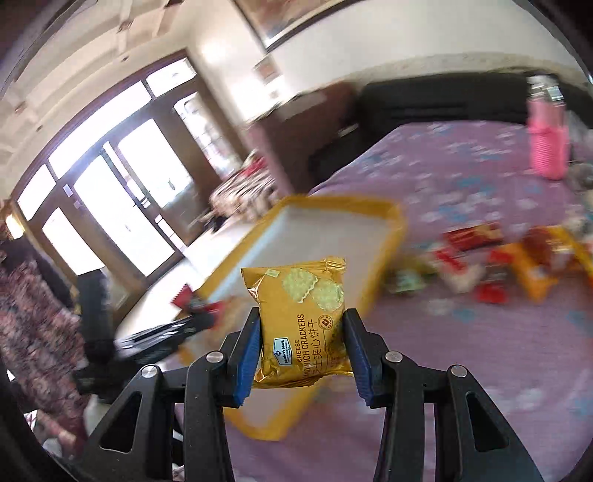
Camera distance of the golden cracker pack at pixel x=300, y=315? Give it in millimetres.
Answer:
104 millimetres
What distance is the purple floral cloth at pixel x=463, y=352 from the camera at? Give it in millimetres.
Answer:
154 millimetres
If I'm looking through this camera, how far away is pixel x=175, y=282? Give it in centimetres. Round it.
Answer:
234 centimetres
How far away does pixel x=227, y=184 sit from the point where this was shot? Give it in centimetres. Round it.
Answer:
255 centimetres
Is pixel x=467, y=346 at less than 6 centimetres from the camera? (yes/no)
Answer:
no
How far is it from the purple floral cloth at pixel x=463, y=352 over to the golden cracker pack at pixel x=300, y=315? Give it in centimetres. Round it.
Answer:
17 centimetres
